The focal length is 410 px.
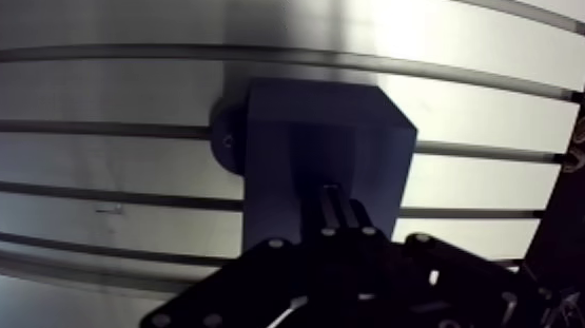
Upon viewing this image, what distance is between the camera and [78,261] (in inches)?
11.12

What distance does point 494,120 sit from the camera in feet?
0.811

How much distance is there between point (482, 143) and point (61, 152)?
283mm

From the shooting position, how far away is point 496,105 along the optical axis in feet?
0.796

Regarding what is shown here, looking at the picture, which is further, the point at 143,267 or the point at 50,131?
the point at 143,267

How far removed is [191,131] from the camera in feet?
0.803

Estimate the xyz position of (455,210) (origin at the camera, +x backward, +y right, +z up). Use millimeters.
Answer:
(-284, 123, -34)

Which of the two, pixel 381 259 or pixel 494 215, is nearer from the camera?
pixel 381 259

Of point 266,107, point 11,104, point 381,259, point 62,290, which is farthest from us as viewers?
point 62,290

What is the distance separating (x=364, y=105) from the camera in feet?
0.629

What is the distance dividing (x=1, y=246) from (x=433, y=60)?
0.358 metres

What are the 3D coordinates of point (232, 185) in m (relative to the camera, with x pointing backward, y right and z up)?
(-0.256, -0.038, -0.013)

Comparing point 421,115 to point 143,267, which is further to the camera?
point 143,267

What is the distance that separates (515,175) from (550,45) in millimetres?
98

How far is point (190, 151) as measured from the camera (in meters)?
0.245

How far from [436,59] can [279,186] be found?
0.417 ft

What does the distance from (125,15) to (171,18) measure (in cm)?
2.7

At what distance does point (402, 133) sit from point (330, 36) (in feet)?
0.257

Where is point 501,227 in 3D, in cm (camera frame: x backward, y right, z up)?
(-28.9, 16.7, -5.0)

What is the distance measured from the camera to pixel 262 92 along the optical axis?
19.9cm

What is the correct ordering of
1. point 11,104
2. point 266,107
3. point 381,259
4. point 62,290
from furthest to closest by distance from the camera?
1. point 62,290
2. point 11,104
3. point 266,107
4. point 381,259

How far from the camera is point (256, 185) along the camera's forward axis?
0.177 m

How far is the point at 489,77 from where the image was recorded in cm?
24.1
